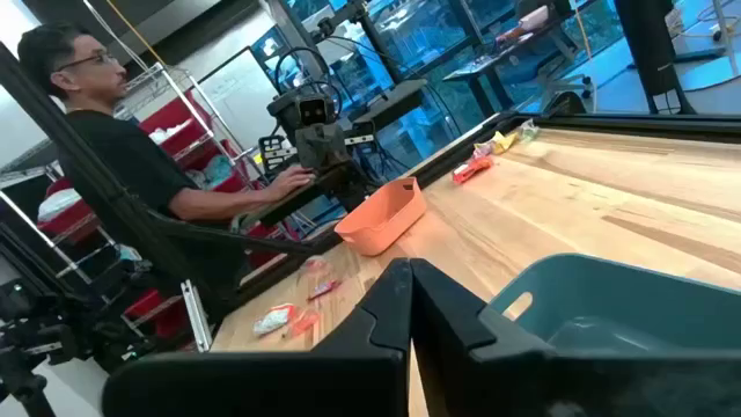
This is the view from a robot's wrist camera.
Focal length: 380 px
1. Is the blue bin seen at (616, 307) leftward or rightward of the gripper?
Right
